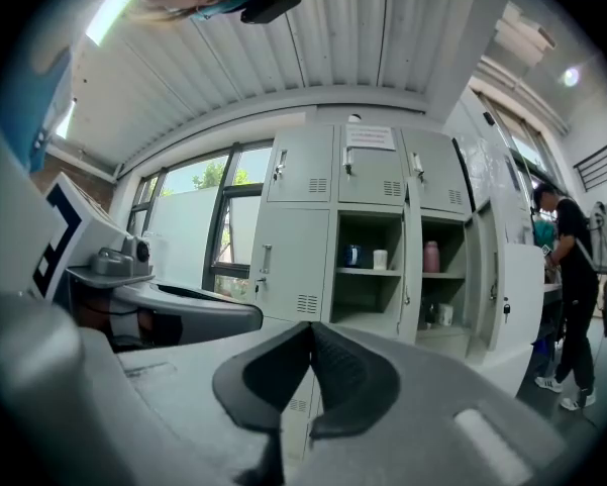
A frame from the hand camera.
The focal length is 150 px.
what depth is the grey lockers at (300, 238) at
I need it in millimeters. Approx. 561 mm.
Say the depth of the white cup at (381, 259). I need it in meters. Approx. 0.545 m.
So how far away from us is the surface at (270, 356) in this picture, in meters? Approx. 0.064 m.
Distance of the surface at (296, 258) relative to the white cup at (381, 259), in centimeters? Approx. 32.5 cm.
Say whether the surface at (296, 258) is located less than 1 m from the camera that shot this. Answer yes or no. Yes.
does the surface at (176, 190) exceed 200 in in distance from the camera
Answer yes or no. No.
